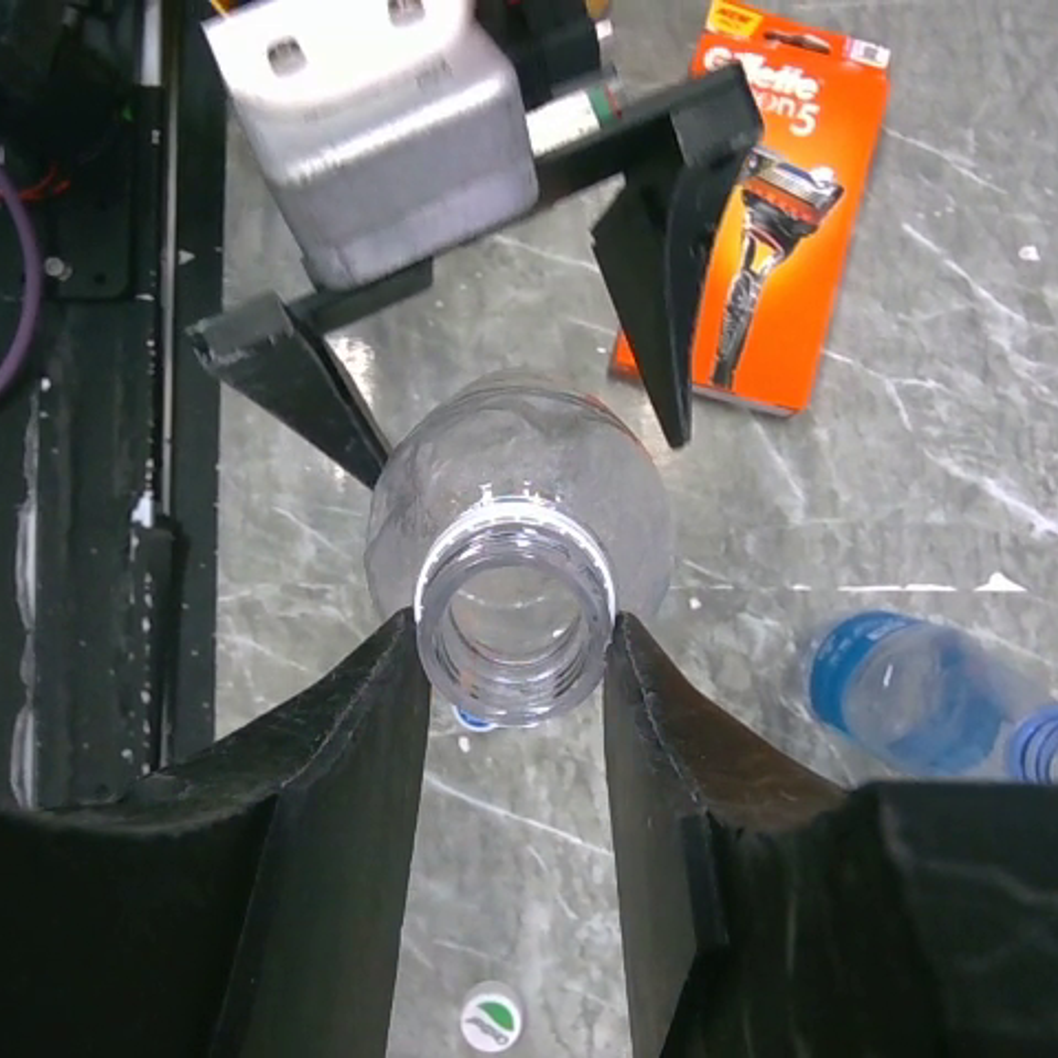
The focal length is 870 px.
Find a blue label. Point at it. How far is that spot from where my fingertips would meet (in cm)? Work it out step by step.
Where the fingertips would meet: pixel (514, 632), depth: about 14.9 cm
Blue label: pixel (845, 649), depth: about 38.1 cm
Ahead = object depth - fingertip depth = 38.1 - 14.9 = 23.2 cm
Right of the fingertips: about 13.7 cm
Down from the fingertips: about 3.6 cm
Distance = sqrt(ahead^2 + right^2 + down^2) = sqrt(23.2^2 + 13.7^2 + 3.6^2) = 27.2 cm
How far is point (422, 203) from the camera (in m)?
0.138
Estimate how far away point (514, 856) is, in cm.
45.7
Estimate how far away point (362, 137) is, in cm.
12.7
